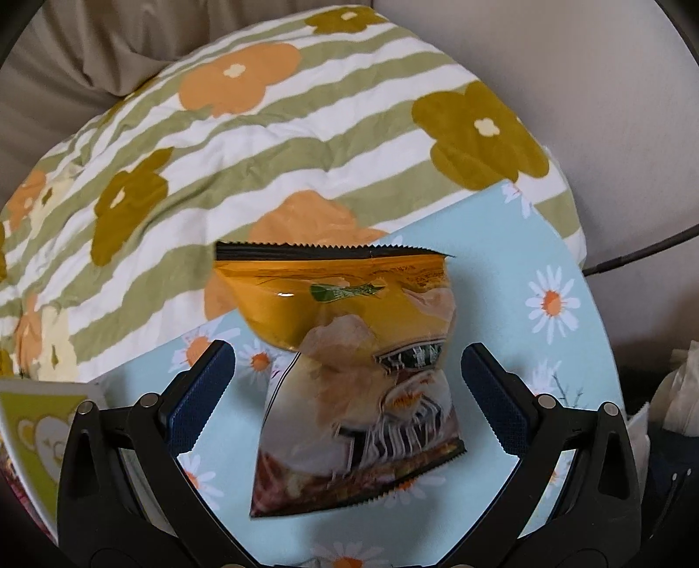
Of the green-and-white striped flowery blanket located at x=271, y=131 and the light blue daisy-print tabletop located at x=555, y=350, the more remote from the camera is the green-and-white striped flowery blanket.
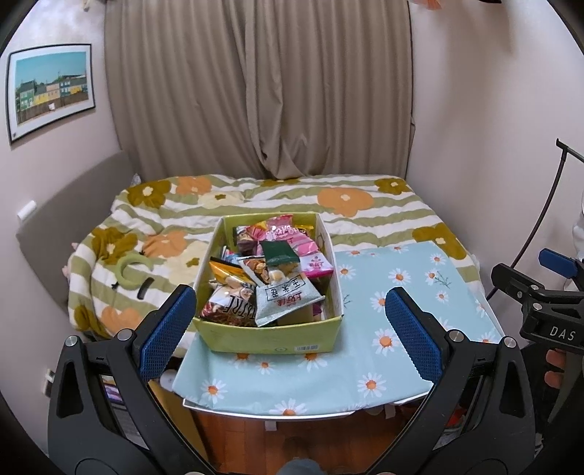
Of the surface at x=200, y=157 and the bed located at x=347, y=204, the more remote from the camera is the surface at x=200, y=157.
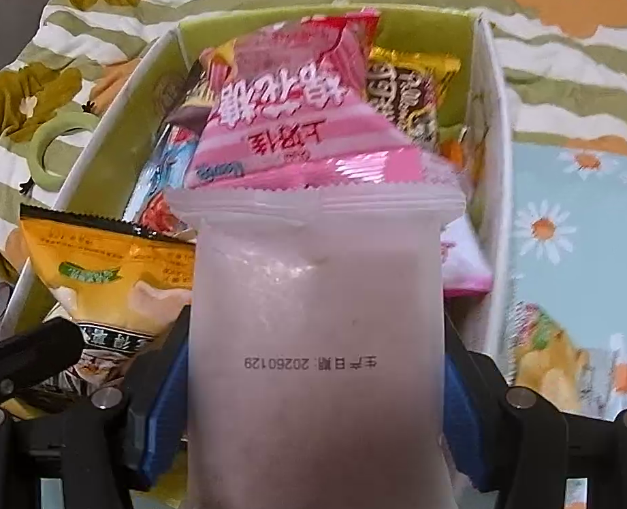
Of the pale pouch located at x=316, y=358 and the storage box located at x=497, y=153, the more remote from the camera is the storage box.
